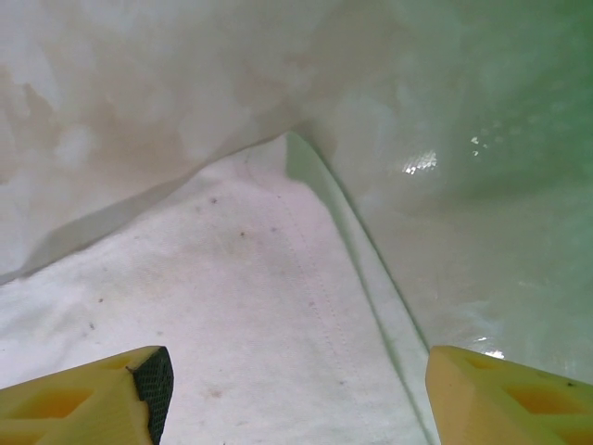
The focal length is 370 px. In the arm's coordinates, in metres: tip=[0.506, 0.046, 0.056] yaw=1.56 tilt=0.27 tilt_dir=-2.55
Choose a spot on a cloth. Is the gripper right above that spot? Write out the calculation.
Cloth: at (237, 275)
Where the gripper would land: (316, 295)
Gap right in the picture ≈ -0.029 m
Gap up in the picture ≈ 0.007 m
Picture right, in the arm's axes = (cos(yaw), sin(yaw)) = (cos(1.56), sin(1.56)) = (0.011, 1.000)
Picture up, in the arm's axes = (-sin(yaw), cos(yaw)) = (-1.000, 0.011)
Move = gap right × picture right + gap up × picture up = -0.029 × (0.011, 1.000) + 0.007 × (-1.000, 0.011) = (-0.007, -0.029) m
Goal = tip + move = (0.506, 0.046) + (-0.007, -0.029) = (0.499, 0.017) m
Distance to move = √((-0.007)² + (-0.029)²) = 0.030 m
Lined up (within 0.02 m)? 0.030 ≥ 0.02, so no
